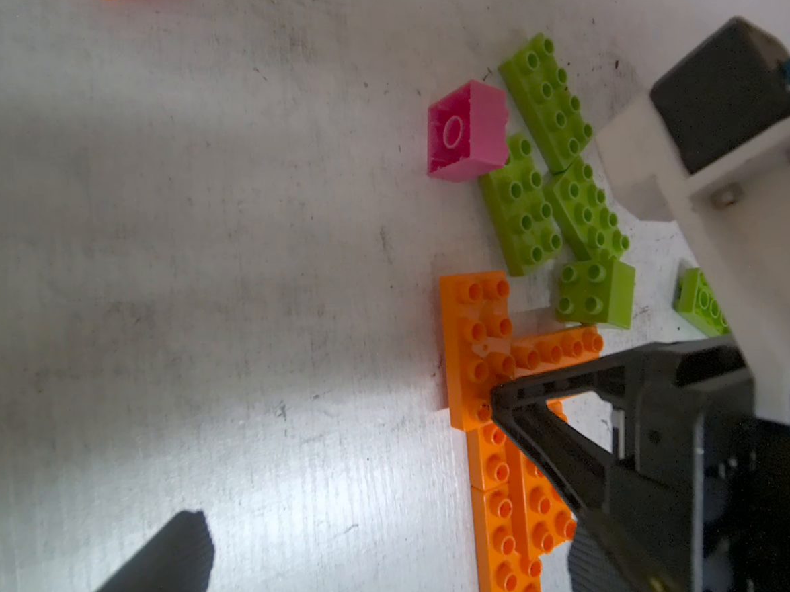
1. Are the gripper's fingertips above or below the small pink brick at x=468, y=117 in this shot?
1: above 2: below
2
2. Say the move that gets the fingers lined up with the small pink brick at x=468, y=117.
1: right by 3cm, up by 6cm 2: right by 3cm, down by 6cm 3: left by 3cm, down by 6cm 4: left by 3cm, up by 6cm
1
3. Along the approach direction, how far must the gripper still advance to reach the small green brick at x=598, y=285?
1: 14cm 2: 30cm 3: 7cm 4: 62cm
1
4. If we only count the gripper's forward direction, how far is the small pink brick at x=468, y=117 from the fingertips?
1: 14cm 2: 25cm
1
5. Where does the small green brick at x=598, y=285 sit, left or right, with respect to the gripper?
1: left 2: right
2
